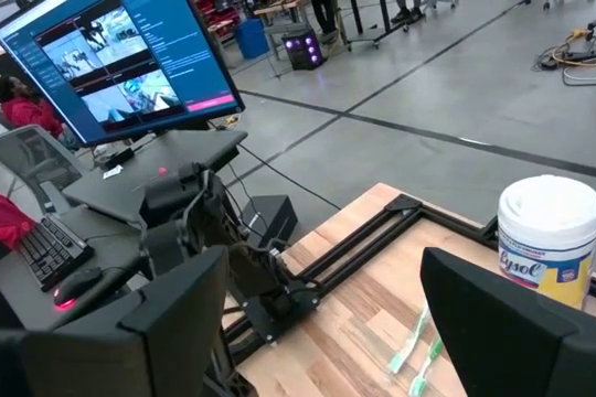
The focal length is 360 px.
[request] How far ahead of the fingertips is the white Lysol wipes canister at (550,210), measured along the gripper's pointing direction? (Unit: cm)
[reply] 29.9
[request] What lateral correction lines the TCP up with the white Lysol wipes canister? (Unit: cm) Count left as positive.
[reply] -29.6
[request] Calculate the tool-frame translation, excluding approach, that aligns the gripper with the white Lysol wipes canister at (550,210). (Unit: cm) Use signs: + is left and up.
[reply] [-29.6, -10.4]
